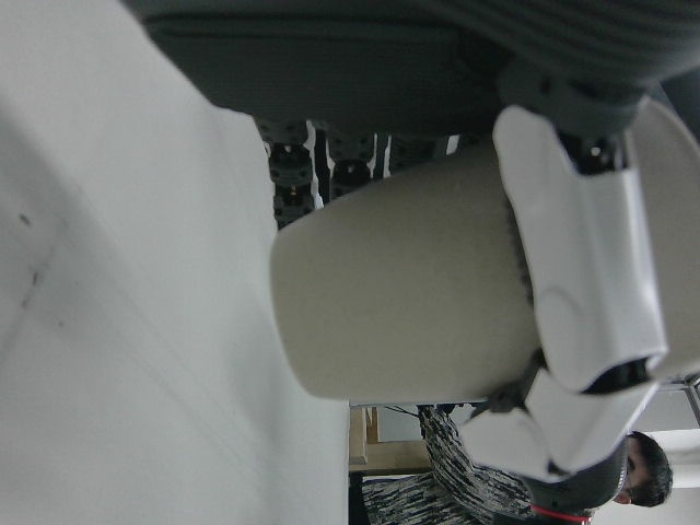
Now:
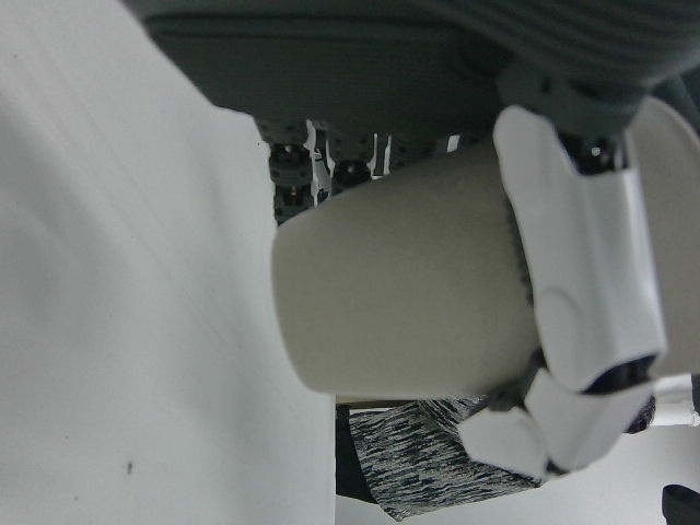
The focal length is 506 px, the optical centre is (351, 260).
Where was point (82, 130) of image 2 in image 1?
[129, 321]
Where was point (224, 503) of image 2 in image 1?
out of view
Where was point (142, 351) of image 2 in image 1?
[173, 503]
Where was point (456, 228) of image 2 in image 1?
moved
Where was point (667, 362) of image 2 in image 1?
on the gripper
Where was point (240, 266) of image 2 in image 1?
[259, 379]
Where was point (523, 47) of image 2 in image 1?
on the gripper
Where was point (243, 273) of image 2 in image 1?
[262, 386]
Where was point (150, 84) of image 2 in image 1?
[184, 249]
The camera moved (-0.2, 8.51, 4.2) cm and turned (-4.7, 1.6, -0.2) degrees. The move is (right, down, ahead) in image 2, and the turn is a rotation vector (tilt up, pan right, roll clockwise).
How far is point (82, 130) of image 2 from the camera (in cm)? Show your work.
Same point in image 1: (129, 321)
Lens distortion: small
Corrected for the turn = (129, 321) rotated by (4.7, -1.6, 0.2) degrees = (113, 279)
Shift in y = 279 - 130 = 149 px
Pixels from centre = 279 - 260 = 19 px
Depth = (focal length * move down - pixels from centre * move ahead) / shift = (506 * 8.51 - 19 * 4.2) / 149 = (4306.06 - 79.8) / 149 = 4226.26 / 149 = 28.4 cm
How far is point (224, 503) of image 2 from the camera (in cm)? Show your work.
Same point in image 1: out of view, so can't triangulate
Depth ~ 46.2 cm
